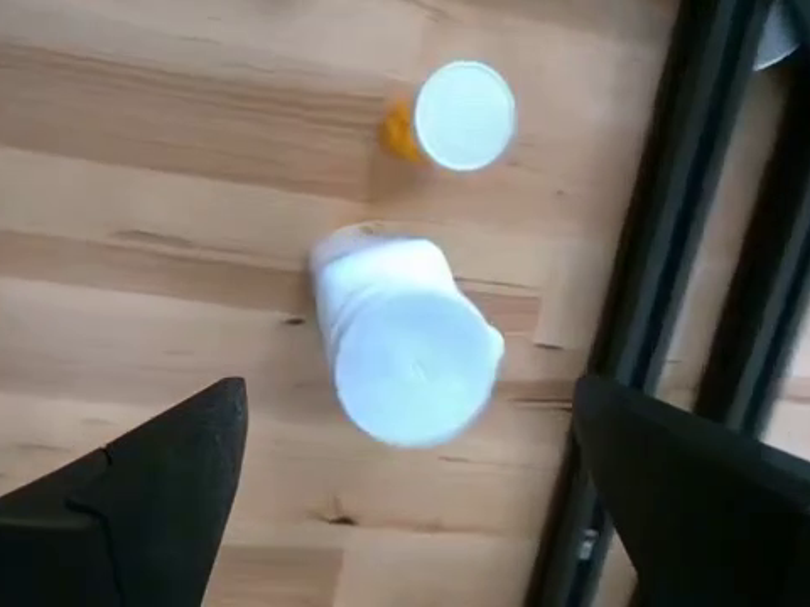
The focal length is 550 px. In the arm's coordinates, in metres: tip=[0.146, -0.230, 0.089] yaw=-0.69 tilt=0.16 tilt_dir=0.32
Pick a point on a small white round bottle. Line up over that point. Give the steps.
Small white round bottle: at (405, 344)
Spot straight below the gripper: (407, 369)
Gap right in the image ≈ 0.000 m
Gap up in the image ≈ 0.005 m
Image right, in the arm's axes = (cos(yaw), sin(yaw)) = (cos(-0.69), sin(-0.69)) = (0.771, -0.637)
Image up, in the arm's axes = (-sin(yaw), cos(yaw)) = (0.637, 0.771)
Move = gap right · image right + gap up · image up = 0.000 · (0.771, -0.637) + 0.005 · (0.637, 0.771) = (0.003, 0.004) m
New position = tip + move = (0.146, -0.230) + (0.003, 0.004) = (0.149, -0.226) m
Distance to move = √(0.003² + 0.004²) = 0.005 m
Lined up before the move (within 0.02 m)? 0.005 < 0.02, so yes
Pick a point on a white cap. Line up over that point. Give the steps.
White cap: at (454, 118)
Spot straight below the gripper: (407, 369)
Gap right in the image ≈ 0.015 m
Gap up in the image ≈ 0.057 m
Image right, in the arm's axes = (cos(yaw), sin(yaw)) = (cos(-0.69), sin(-0.69)) = (0.771, -0.637)
Image up, in the arm's axes = (-sin(yaw), cos(yaw)) = (0.637, 0.771)
Move = gap right · image right + gap up · image up = 0.015 · (0.771, -0.637) + 0.057 · (0.637, 0.771) = (0.048, 0.034) m
New position = tip + move = (0.146, -0.230) + (0.048, 0.034) = (0.194, -0.196) m
Distance to move = √(0.048² + 0.034²) = 0.059 m
Lined up before the move (within 0.02 m)? 0.059 ≥ 0.02, so no
